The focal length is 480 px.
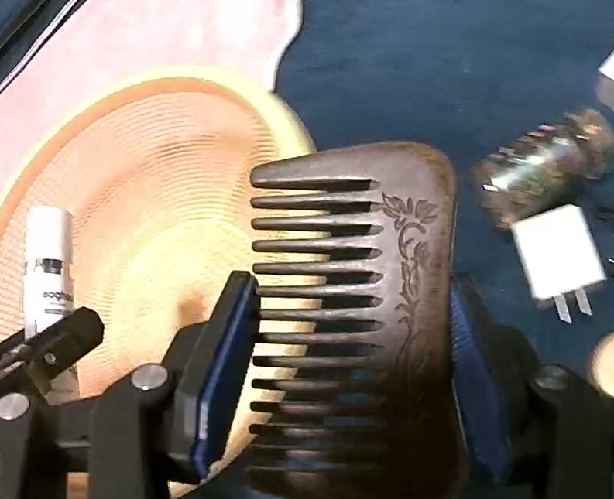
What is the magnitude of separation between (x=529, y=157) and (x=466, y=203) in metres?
0.06

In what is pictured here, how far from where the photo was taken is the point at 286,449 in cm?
11.3

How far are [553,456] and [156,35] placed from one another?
59.0 cm

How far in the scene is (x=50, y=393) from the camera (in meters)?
0.18

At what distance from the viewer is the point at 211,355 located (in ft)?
0.30

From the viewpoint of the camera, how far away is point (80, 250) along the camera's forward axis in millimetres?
380

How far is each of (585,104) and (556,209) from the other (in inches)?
3.74

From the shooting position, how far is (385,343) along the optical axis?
112mm

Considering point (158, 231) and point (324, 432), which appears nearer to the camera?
point (324, 432)

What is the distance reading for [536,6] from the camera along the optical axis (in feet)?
1.07

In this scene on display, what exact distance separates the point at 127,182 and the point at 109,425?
33.6 cm

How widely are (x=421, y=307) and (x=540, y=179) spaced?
0.17 m

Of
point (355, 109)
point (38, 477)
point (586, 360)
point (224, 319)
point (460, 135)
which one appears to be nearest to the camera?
point (38, 477)

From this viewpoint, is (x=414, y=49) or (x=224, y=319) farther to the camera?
(x=414, y=49)

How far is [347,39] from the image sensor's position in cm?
39.3

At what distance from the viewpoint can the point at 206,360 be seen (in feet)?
0.29

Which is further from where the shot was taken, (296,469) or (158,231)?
(158,231)

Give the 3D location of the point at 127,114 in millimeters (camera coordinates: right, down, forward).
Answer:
(-135, -96, 326)

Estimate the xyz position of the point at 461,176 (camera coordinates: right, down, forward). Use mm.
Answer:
(101, -46, 295)

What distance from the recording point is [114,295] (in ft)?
1.22

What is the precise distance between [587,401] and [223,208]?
323 millimetres

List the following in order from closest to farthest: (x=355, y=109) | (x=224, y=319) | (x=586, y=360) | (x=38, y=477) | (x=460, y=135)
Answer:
(x=38, y=477), (x=224, y=319), (x=586, y=360), (x=460, y=135), (x=355, y=109)

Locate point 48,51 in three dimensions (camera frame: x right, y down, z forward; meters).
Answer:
(-0.425, -0.298, 0.635)
